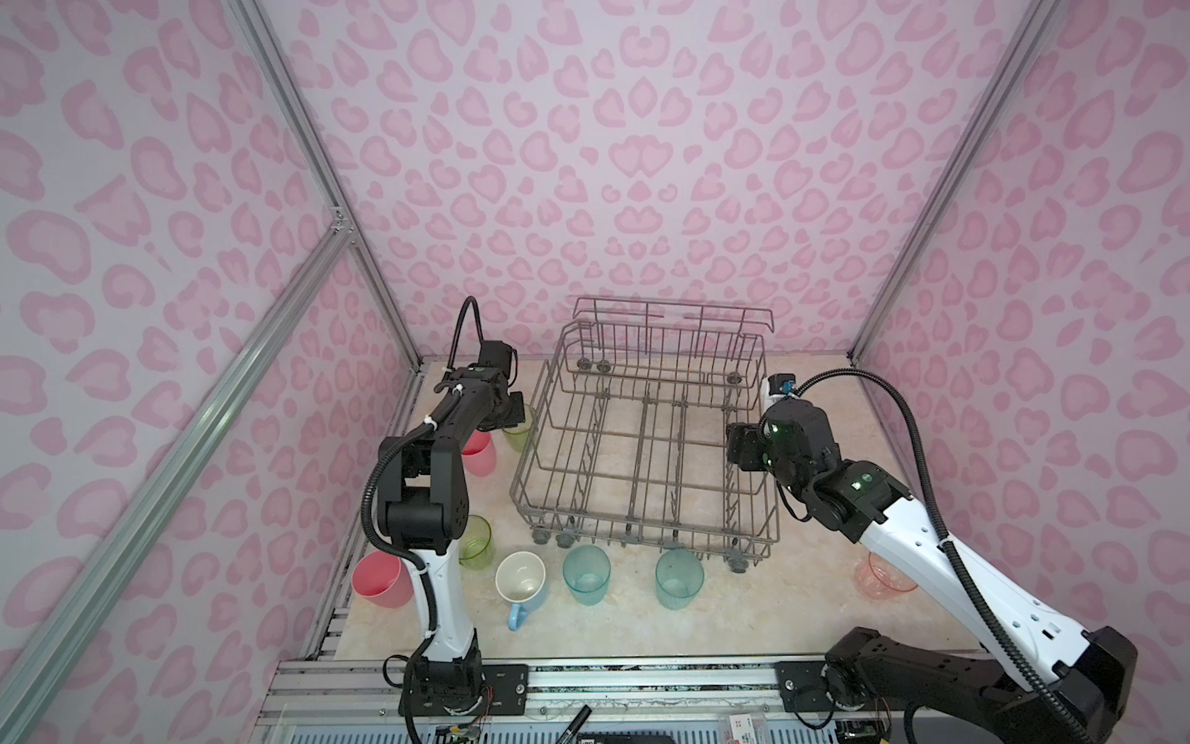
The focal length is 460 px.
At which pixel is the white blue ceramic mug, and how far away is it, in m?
(517, 571), 0.781 m
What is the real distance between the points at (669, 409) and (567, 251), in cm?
42.7
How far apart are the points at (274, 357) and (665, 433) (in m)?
0.745
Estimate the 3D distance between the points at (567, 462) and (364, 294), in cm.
59.8
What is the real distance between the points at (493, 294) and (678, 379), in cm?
49.4
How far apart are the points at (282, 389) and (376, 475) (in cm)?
46.6
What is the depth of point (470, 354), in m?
1.265
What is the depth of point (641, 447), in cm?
100.6
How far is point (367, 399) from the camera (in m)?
1.063
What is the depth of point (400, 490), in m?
0.548
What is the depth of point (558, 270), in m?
1.069
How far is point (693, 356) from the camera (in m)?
1.116
